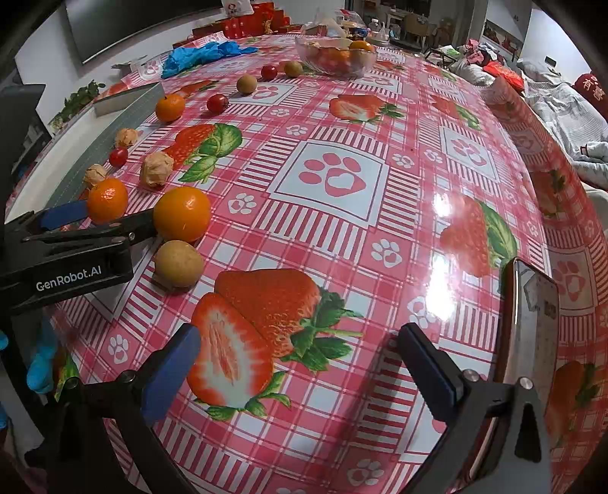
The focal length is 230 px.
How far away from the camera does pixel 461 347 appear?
104 millimetres

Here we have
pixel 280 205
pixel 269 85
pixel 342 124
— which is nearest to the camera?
pixel 280 205

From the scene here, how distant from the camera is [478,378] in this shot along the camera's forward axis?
0.185 ft

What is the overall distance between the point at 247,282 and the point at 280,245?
0.093ft

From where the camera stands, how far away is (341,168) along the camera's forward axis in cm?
16.1

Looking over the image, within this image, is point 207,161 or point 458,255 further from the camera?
point 207,161

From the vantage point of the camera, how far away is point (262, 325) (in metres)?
0.113

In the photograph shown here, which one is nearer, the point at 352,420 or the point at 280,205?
the point at 352,420

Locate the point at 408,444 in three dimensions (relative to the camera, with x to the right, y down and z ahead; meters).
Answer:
(0.057, 0.096, 0.083)

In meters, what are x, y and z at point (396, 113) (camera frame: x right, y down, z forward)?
(0.111, -0.166, 0.209)

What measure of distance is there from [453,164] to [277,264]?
0.623 feet

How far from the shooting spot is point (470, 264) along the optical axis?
0.127 meters

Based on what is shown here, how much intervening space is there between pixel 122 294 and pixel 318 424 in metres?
0.139

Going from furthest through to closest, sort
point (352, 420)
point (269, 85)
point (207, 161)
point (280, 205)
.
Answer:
point (269, 85), point (207, 161), point (280, 205), point (352, 420)

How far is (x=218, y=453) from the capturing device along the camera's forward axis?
8.2cm

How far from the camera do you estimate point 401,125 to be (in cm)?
19.6

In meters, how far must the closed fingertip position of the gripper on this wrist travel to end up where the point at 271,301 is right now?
0.023

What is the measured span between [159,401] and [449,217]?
0.197m

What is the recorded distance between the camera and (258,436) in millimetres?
88

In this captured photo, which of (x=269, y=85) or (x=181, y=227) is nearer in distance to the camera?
(x=181, y=227)

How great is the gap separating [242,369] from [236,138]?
0.183 m

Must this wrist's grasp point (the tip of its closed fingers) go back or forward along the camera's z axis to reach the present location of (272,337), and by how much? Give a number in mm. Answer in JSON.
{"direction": "back", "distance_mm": 19}

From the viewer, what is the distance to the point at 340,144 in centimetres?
17.5

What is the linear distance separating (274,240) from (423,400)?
0.405 feet

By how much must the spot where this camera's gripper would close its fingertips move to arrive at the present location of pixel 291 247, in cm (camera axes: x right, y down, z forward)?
(-0.5, -4.4, 0.4)

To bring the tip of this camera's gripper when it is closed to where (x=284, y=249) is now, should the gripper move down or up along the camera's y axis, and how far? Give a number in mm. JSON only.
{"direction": "up", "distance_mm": 43}

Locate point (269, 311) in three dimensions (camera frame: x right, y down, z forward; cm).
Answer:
(-1.4, 2.6, 11.7)
